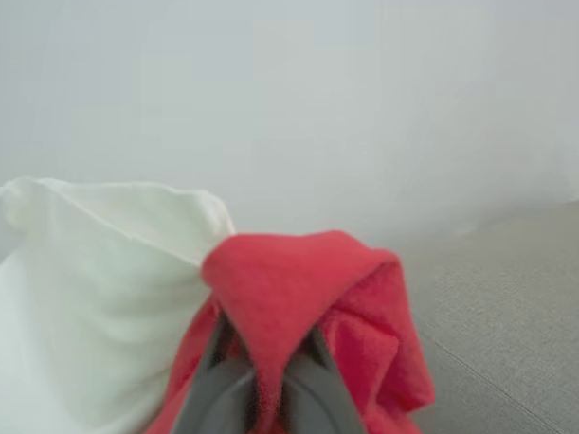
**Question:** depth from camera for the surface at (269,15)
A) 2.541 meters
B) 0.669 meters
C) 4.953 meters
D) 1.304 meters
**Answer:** B

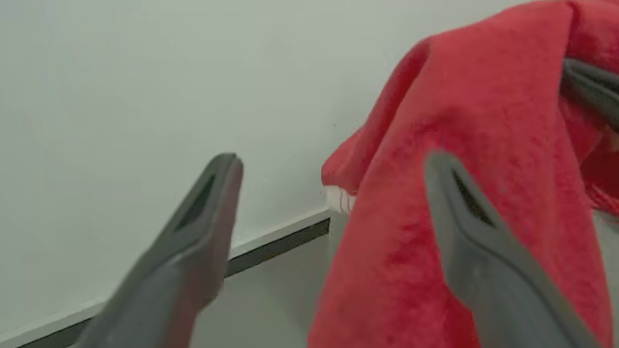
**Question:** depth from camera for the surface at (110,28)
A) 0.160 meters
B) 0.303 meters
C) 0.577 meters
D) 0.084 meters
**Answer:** C

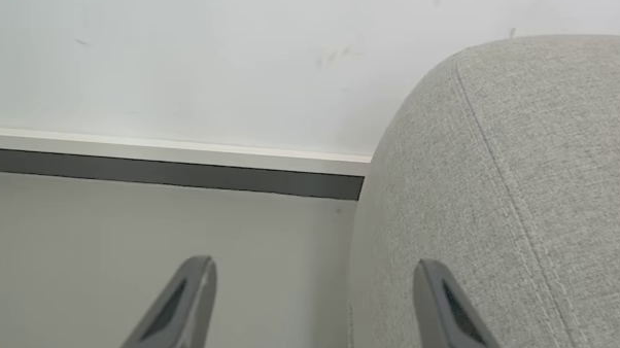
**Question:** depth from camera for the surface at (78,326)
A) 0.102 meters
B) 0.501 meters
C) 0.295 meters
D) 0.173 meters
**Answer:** B

